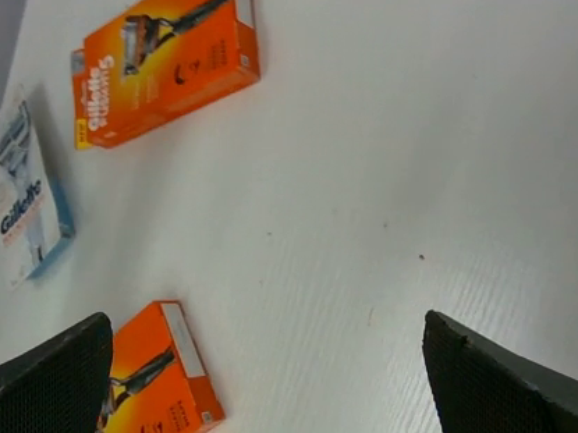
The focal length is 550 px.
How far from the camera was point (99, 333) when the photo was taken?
136 millimetres

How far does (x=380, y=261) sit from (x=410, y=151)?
0.066 m

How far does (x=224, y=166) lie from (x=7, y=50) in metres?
0.425

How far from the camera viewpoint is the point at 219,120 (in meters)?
0.414

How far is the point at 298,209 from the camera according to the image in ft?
1.183

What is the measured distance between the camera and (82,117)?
48.7cm

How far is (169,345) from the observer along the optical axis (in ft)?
1.248

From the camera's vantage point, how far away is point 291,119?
373 mm

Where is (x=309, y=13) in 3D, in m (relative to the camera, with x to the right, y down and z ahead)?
(0.014, -0.137, 0.376)

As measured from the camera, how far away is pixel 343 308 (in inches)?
13.03

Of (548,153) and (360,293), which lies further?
(360,293)

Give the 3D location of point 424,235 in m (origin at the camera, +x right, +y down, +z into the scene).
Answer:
(0.076, 0.011, 0.308)

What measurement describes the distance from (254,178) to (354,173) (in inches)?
3.15

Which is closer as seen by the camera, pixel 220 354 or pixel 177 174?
pixel 220 354

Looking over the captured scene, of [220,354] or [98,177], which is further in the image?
[98,177]

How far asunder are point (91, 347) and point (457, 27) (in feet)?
0.890

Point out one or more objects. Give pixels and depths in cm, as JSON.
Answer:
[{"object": "white-and-blue Gillette pack", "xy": [22, 199], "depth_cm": 53.0}]

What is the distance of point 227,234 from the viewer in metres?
0.394
